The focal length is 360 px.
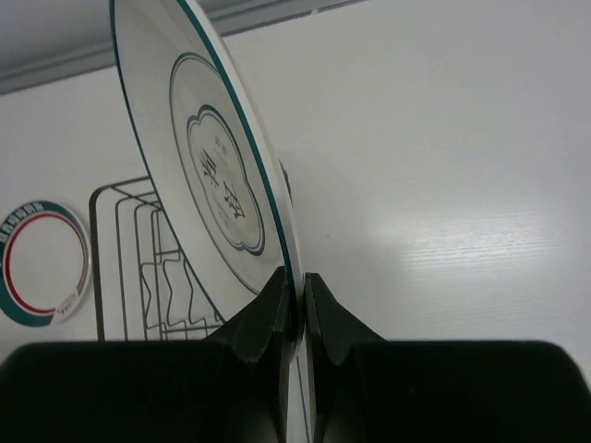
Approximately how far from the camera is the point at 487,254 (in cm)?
43.2

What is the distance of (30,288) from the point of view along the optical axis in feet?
1.90

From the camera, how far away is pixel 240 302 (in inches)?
8.27

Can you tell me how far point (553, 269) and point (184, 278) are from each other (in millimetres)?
473

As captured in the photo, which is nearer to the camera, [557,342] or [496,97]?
[557,342]

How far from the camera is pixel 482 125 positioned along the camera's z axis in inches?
17.54

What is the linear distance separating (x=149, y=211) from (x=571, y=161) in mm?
562

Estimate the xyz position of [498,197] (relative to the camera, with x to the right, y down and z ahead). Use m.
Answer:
(0.236, -0.034, 0.435)

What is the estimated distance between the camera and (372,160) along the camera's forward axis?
47.2cm

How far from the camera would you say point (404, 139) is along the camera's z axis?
46.5 cm

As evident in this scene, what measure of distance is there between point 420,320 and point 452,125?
0.25 meters

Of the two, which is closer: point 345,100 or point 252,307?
point 252,307

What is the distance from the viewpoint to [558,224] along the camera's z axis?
418mm

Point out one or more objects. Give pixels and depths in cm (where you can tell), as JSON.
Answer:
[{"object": "pale grey-white plate", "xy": [217, 175]}, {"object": "dish rack", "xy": [138, 268], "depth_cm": 53.9}]

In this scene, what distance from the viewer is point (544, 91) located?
17.05 inches

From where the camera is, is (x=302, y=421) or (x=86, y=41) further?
(x=86, y=41)

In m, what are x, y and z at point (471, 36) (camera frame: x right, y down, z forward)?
(0.215, -0.242, 0.458)

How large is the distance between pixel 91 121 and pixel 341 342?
0.64 meters
